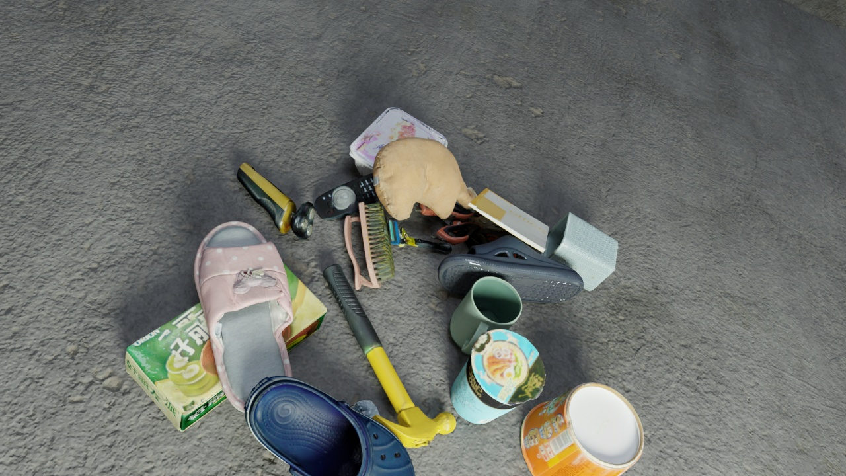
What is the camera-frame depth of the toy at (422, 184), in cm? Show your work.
Opposite edges: (375, 192), (473, 192)
Real size across the view ~ 16.4 cm
Size in the image = 473 - 375 = 98 px
Focal length ~ 610 px
Depth = focal length * real size / size in the image = 610 * 16.4 / 98 = 102.1 cm
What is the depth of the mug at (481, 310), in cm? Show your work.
Opposite edges: (450, 334), (517, 291)
Real size across the view ~ 12.0 cm
Size in the image = sqrt((517 - 450)**2 + (334 - 291)**2) = 80 px
Depth = focal length * real size / size in the image = 610 * 12.0 / 80 = 91.5 cm
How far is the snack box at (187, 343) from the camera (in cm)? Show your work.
Opposite edges: (146, 394), (298, 277)
Real size across the view ~ 25.5 cm
Size in the image = sqrt((298 - 146)**2 + (394 - 277)**2) = 192 px
Depth = focal length * real size / size in the image = 610 * 25.5 / 192 = 81.0 cm
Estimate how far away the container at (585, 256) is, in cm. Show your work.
Opposite edges: (552, 227), (609, 275)
Real size across the view ~ 13.6 cm
Size in the image = sqrt((609 - 552)**2 + (275 - 227)**2) = 75 px
Depth = focal length * real size / size in the image = 610 * 13.6 / 75 = 110.6 cm
